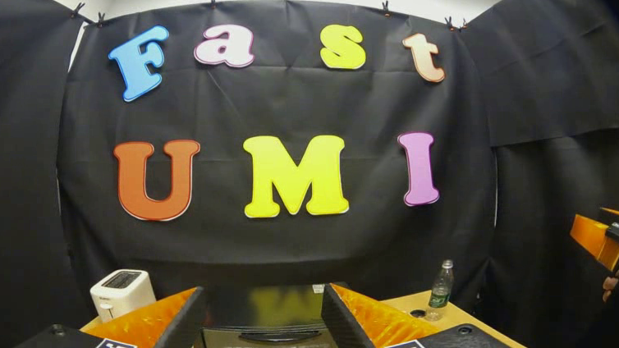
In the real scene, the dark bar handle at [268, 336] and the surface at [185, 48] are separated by 103.2cm, point to point.
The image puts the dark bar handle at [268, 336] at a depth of 32.7cm.
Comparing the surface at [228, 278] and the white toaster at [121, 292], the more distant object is the surface at [228, 278].
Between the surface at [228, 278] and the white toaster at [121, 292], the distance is 33.2cm.
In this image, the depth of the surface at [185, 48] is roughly 80.0cm.
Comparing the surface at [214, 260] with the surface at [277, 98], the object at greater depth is the surface at [277, 98].
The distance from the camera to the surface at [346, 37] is 90.4cm.
